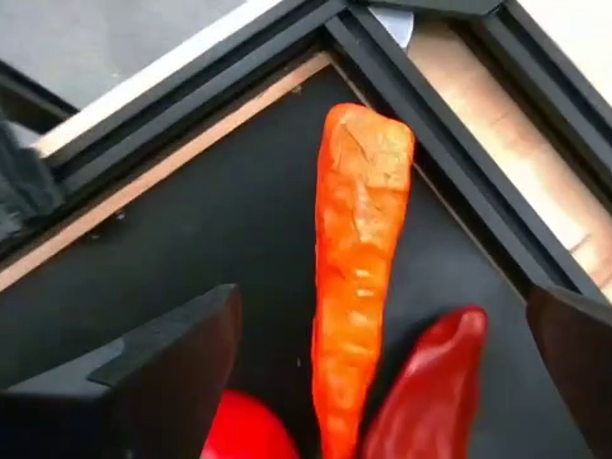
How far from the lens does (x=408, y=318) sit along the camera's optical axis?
17.7cm

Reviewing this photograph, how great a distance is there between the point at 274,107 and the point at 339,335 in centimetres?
11.5

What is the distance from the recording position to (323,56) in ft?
0.639

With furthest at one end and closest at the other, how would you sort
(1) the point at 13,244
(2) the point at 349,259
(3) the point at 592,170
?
1. (1) the point at 13,244
2. (3) the point at 592,170
3. (2) the point at 349,259

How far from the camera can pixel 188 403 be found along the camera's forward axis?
8.0cm

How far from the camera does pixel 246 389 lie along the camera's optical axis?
0.583ft

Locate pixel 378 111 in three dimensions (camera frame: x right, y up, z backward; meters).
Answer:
(0.034, 0.054, -0.189)

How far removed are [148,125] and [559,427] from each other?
22.0 centimetres

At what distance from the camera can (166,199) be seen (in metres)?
0.198

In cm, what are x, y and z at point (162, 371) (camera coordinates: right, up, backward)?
(-2.4, -2.4, -7.2)

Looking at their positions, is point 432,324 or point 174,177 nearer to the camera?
point 432,324

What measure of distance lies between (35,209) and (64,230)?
1.9cm

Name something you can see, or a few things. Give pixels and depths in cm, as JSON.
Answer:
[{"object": "orange carrot", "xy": [352, 281], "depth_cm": 13.4}, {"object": "red pepper", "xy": [429, 370], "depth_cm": 15.4}]

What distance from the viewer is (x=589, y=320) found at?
77mm

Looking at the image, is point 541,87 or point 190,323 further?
point 541,87

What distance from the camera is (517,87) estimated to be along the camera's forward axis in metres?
0.180

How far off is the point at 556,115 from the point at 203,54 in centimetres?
16.1

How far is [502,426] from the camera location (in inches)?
6.52
